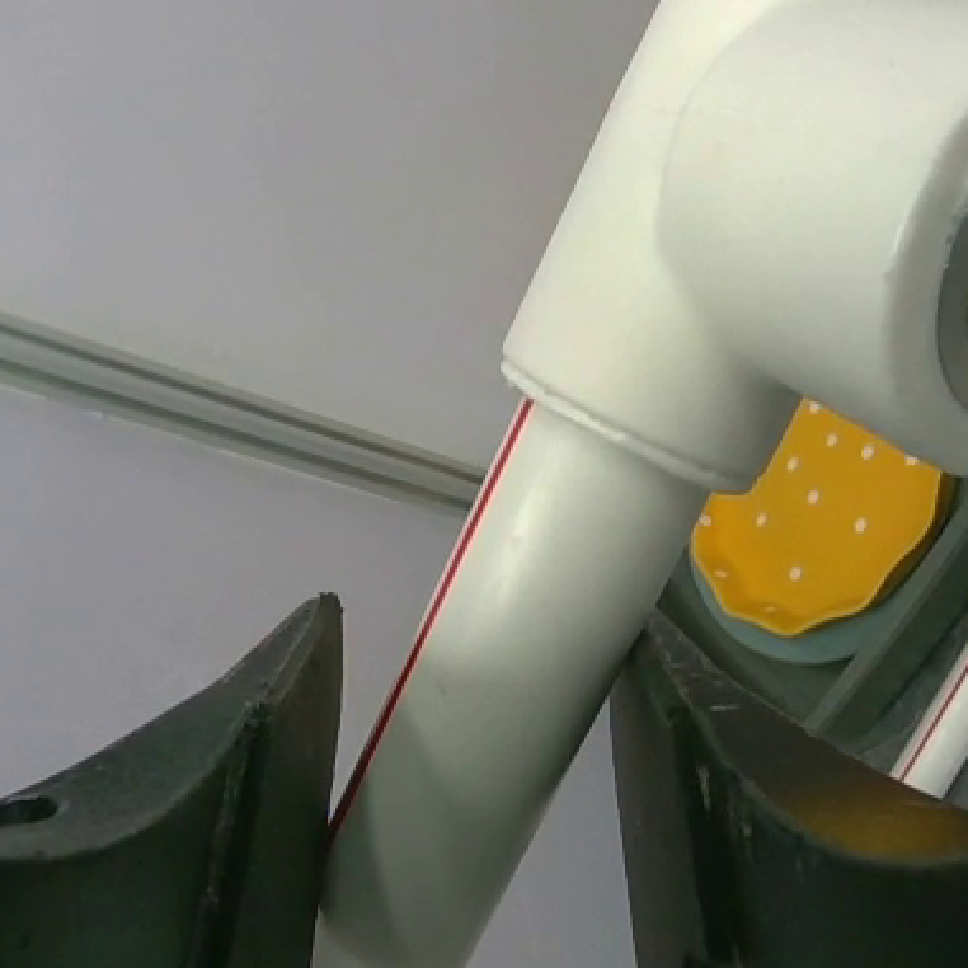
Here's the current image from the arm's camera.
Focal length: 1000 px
1. How much space is there between your fingertips and the rail located at x=557, y=486?
Around 4.0 centimeters
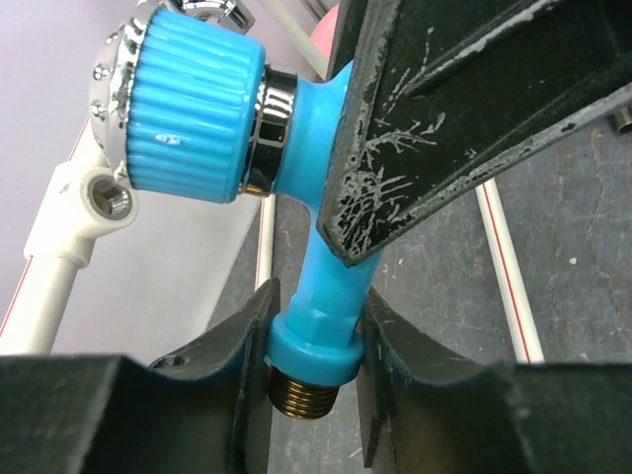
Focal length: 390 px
2. How much space is there between your fingertips and the ribbed knob located at x=193, y=109?
Around 9.2 centimeters
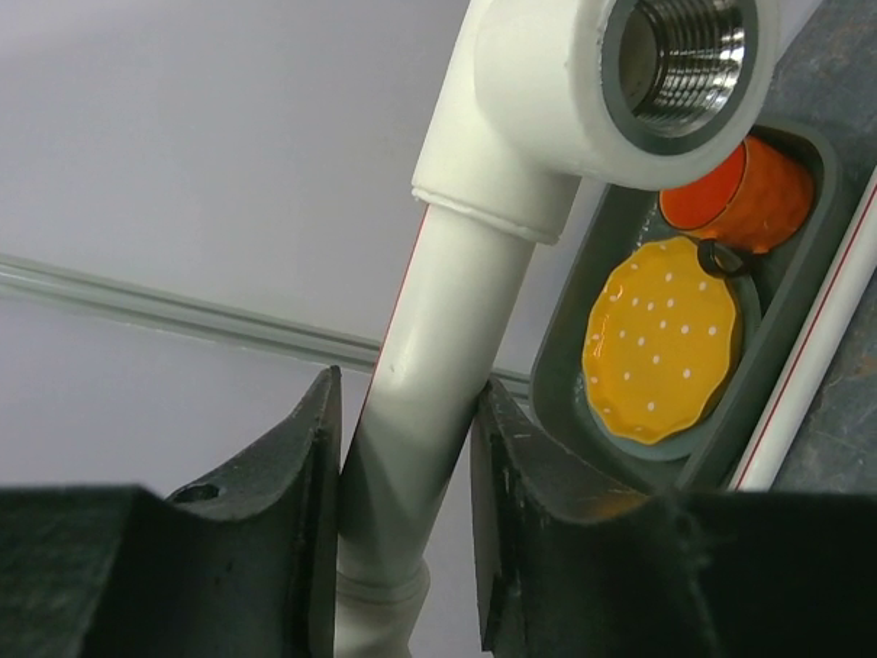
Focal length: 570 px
3. How much space is there between your fingertips and the white pipe located at x=413, y=397?
Around 2.6 centimeters
